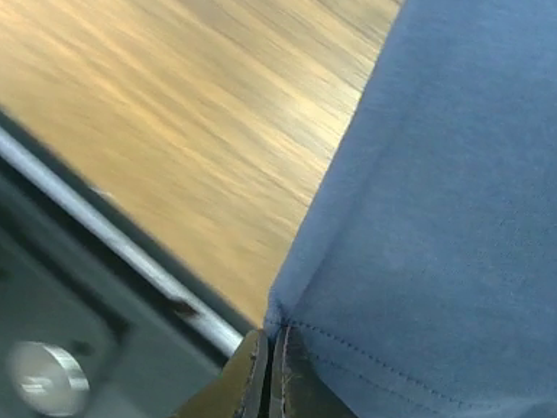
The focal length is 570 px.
Using depth, how far is pixel (109, 313) from pixel (25, 164)? Measure in inches. Just the number.
2.2
Please tell me whether pixel (553, 57) or pixel (246, 36) is farther from the camera.
pixel (246, 36)
Is pixel (25, 164) in front of pixel (248, 114), as seen from the camera? Return a boolean.
False
How much is the distance from pixel (248, 114) to pixel (60, 22)? Measure in inches. Just the number.
2.6
Work out how far pixel (60, 22) is from the camera's viewpoint. Measure in inches. Just the number.
6.8
Please verify whether the lens is less than 10 inches from pixel (169, 145). Return a boolean.
True
